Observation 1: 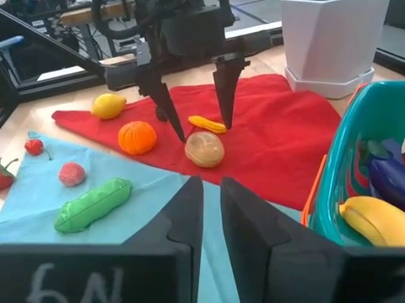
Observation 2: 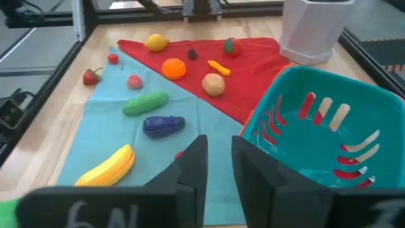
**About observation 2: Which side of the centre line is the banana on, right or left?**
left

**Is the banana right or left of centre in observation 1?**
right

